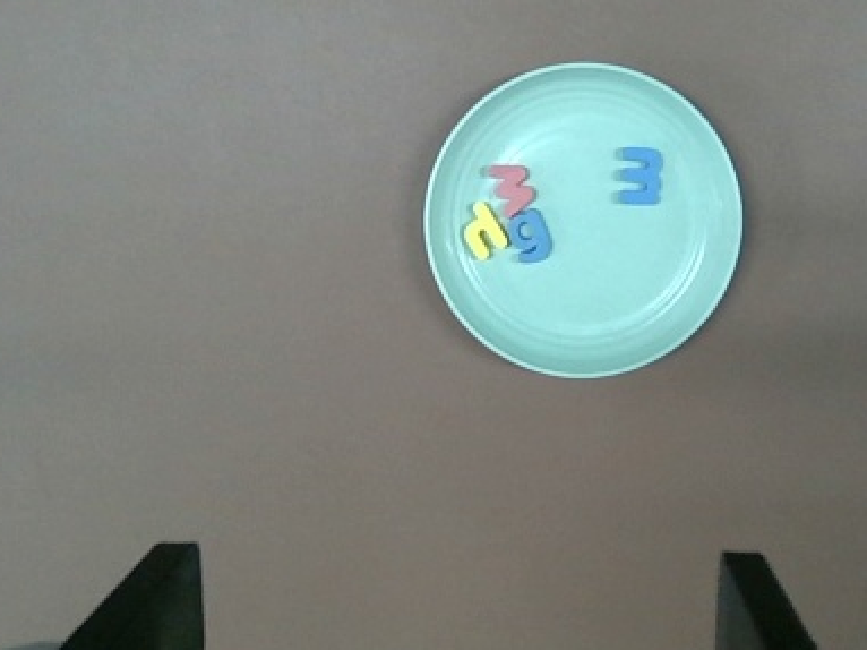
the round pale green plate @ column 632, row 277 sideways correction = right by 8.6 centimetres
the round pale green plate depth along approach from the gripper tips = 41.7 centimetres
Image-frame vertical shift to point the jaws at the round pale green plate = up
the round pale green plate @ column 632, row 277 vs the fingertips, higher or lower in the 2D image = higher
